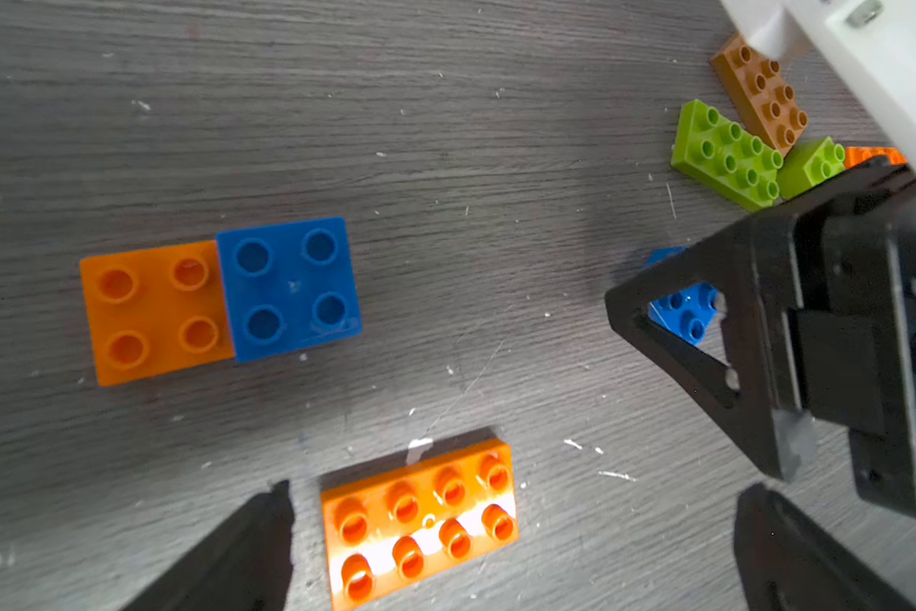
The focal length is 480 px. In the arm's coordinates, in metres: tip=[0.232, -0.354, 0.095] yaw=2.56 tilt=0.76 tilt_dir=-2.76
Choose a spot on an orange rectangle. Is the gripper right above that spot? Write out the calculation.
Orange rectangle: at (420, 525)
Spot straight below the gripper: (390, 436)
Error right in the picture: about 0.007 m
Error up in the picture: about -0.025 m
Picture right, in the arm's axes = (cos(yaw), sin(yaw)) = (cos(2.56), sin(2.56)) = (-0.836, 0.549)
Picture up, in the arm's axes = (-sin(yaw), cos(yaw)) = (-0.549, -0.836)
Move = error right * picture right + error up * picture up = 0.007 * (-0.836, 0.549) + (-0.025) * (-0.549, -0.836) = (0.008, 0.025) m
New position = tip + move = (0.232, -0.354) + (0.008, 0.025) = (0.240, -0.329) m
Distance to move = sqrt(0.008^2 + 0.025^2) = 0.026 m
Lined up (within 0.02 m)? 0.026 >= 0.02, so no
